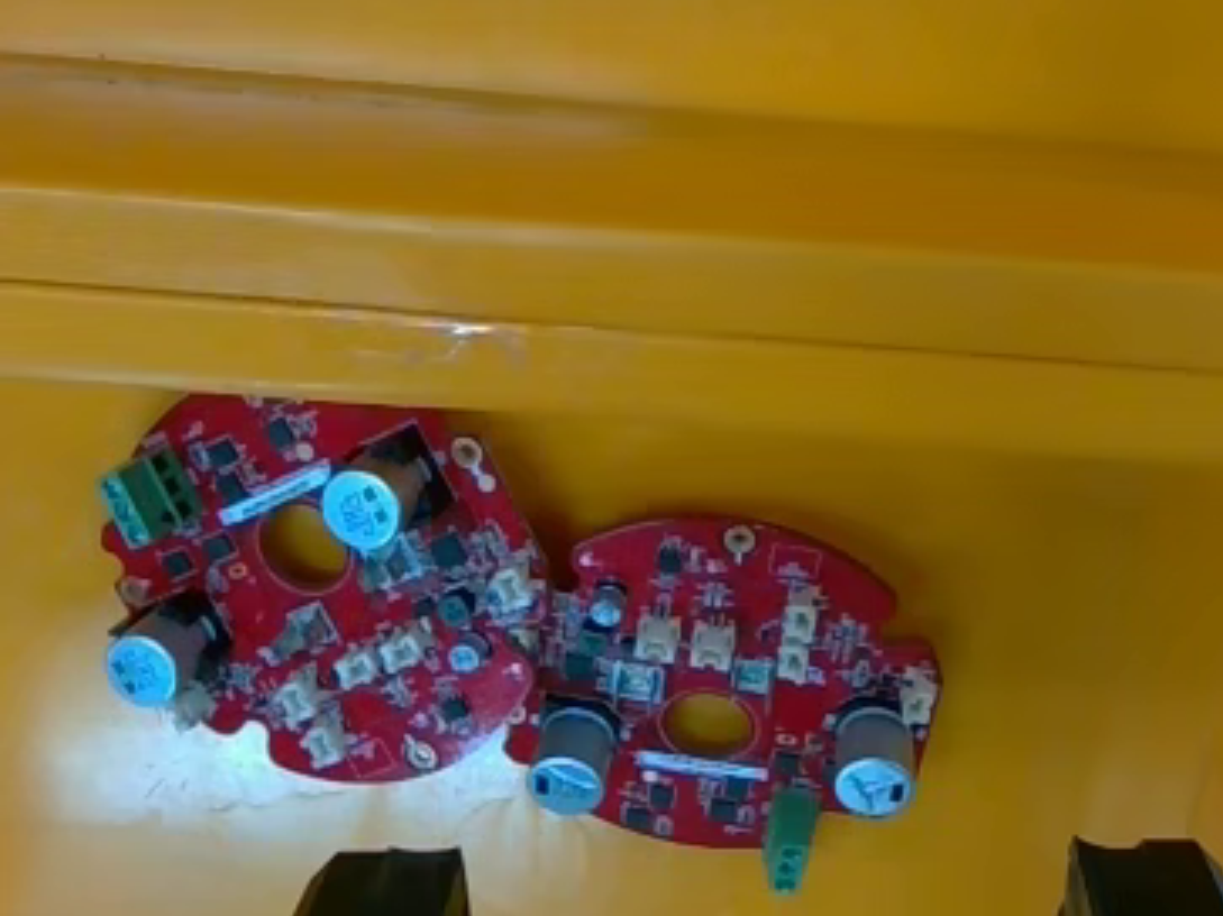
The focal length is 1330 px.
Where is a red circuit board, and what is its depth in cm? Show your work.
Position in the image: (436, 644)
Endpoints: (122, 577), (546, 609)
Apparent span = sqrt((546 - 122)**2 + (609 - 577)**2) = 425 px
Actual span ~ 8.9 cm
Distance from the camera = focal length * actual span / apparent span = 1330 * 8.9 / 425 = 27.9 cm
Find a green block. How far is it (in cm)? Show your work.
Position in the image: (790, 830)
Endpoints: (791, 789), (791, 890)
Apparent span = 890 - 789 = 101 px
Actual span ~ 2.2 cm
Distance from the camera = focal length * actual span / apparent span = 1330 * 2.2 / 101 = 29.0 cm
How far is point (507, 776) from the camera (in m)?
0.29
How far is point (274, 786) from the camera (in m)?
0.29
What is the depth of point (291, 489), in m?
0.25
